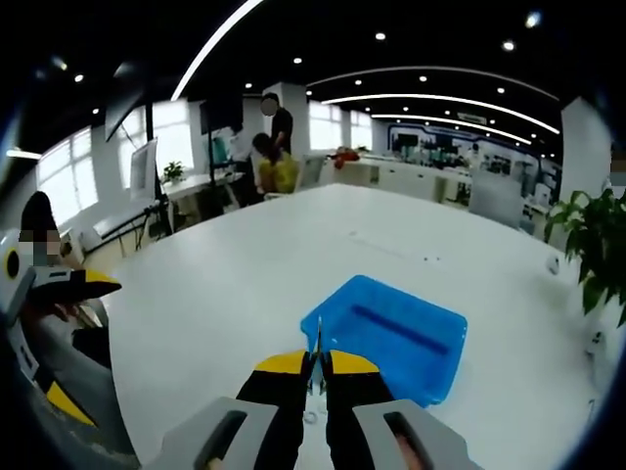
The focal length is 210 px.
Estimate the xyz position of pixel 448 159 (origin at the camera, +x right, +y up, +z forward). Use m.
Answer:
(3.089, 2.121, 3.749)

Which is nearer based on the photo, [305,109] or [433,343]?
[433,343]

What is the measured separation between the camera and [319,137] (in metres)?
4.662

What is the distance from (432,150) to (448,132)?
2.587 ft

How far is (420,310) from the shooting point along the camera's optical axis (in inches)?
8.97

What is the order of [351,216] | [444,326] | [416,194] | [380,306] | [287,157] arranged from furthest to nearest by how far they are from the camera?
[416,194], [287,157], [351,216], [380,306], [444,326]

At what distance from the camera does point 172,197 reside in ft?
5.152

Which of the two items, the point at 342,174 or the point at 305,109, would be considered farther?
the point at 305,109

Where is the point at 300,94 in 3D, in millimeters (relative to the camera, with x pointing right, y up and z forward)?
(-304, 3152, 3313)

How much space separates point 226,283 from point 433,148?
5.485 meters

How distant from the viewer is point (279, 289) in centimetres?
33.9

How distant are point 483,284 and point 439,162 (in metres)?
4.927

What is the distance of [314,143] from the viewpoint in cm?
464.3

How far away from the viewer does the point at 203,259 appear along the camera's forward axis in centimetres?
42.9

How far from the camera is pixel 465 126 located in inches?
134.62

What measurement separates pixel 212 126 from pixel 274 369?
1.873 meters

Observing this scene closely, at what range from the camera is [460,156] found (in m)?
3.538
